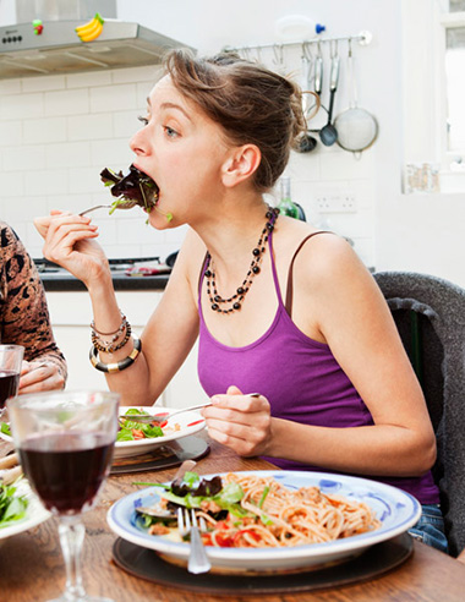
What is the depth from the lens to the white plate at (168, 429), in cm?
125.4
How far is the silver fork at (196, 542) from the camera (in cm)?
79.0
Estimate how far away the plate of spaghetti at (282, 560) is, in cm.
87.3
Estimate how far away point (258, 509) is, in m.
0.879
